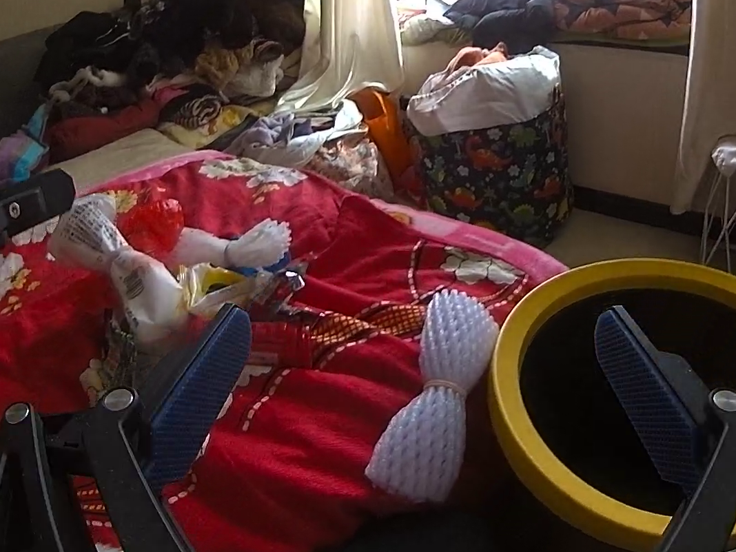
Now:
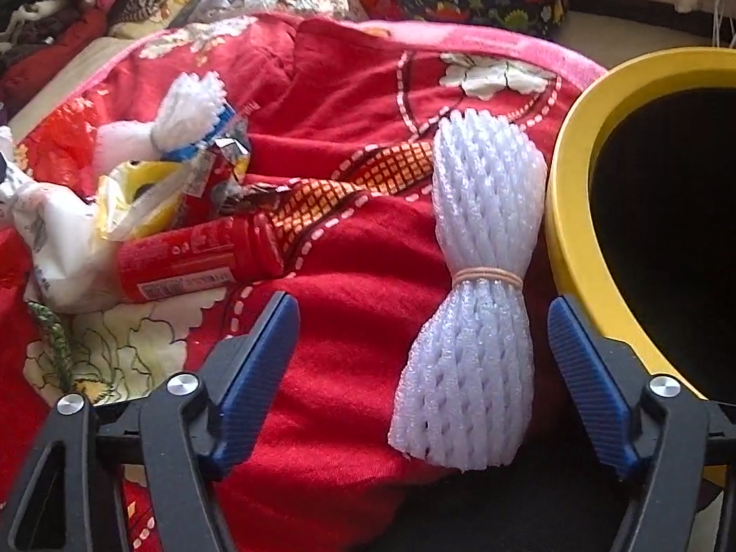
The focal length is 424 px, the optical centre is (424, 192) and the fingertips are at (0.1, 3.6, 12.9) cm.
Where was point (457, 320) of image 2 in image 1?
[422, 405]
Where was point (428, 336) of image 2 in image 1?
[402, 413]
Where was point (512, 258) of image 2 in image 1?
[461, 379]
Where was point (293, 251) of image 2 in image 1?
[320, 356]
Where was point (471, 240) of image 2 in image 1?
[438, 364]
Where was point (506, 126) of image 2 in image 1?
[475, 304]
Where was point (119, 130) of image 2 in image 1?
[198, 236]
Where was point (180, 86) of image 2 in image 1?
[264, 226]
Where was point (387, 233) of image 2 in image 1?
[386, 357]
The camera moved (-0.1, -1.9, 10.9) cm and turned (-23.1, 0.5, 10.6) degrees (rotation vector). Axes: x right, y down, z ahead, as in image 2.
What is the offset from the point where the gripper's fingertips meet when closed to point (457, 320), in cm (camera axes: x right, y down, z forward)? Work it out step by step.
In image 1: (422, 405)
Lens distortion: too large to triangulate
Estimated depth: about 14.1 cm
Right of the camera = (x - centre x) * depth / focal length = (457 - 424) * 14.1 / 424 = 1.1 cm
Down from the camera = (y - centre y) * depth / focal length = (320 - 192) * 14.1 / 424 = 4.3 cm
From the fingertips = (right, down, depth) - fingertips = (1.1, 4.3, 14.1) - (0.1, 3.6, 12.9) = (1.0, 0.7, 1.2) cm
Is that point where the fingertips would close? maybe
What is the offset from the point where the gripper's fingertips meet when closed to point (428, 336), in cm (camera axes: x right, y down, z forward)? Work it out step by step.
In image 1: (402, 413)
Lens distortion: too large to triangulate
Estimated depth: about 14.2 cm
Right of the camera: about 0.1 cm
Down from the camera: about 5.0 cm
From the fingertips = (right, down, depth) - fingertips = (0.1, 5.0, 14.2) - (0.1, 3.6, 12.9) = (0.0, 1.4, 1.3) cm
Is that point where the fingertips would close? maybe
